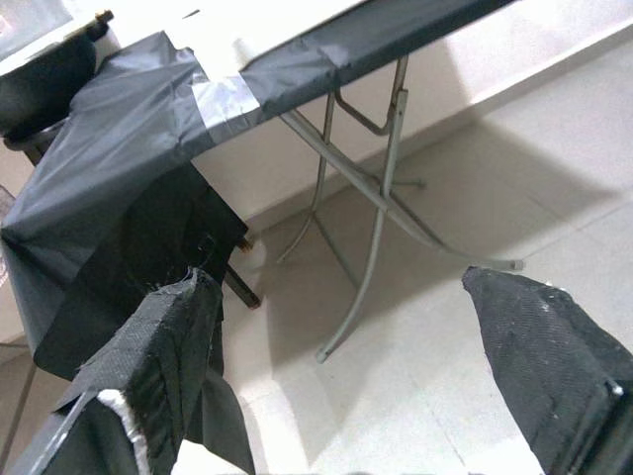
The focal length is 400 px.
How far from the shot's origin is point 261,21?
1.738 ft

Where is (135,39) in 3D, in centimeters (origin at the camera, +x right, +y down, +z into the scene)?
(-49.3, -54.3, 109.9)

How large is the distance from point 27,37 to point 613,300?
1379 millimetres

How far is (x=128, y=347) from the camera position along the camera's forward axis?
68 millimetres

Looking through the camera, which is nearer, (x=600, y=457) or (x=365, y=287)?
(x=600, y=457)

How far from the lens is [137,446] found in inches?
2.59

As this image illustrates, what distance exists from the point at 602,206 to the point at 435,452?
82.4cm

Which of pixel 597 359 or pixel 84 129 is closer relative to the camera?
pixel 597 359

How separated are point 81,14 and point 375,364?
1.04 meters

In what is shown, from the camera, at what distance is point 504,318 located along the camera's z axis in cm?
8.8

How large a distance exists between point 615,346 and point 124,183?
43.9 centimetres

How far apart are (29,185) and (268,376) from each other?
31.86 inches

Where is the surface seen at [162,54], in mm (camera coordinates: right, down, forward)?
(-286, -343, 754)

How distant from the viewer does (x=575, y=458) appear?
6.8 centimetres

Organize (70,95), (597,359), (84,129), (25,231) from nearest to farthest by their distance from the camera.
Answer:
(597,359) → (25,231) → (84,129) → (70,95)

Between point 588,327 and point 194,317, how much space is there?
0.08m

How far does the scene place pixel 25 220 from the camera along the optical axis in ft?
1.36

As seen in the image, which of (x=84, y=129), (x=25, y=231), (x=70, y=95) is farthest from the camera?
(x=70, y=95)

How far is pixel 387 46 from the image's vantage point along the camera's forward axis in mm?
420

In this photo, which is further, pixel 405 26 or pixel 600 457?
pixel 405 26

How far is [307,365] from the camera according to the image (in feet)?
3.63

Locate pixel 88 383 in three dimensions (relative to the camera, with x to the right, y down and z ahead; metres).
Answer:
(-0.035, 0.022, 0.062)

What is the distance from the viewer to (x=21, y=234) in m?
0.42
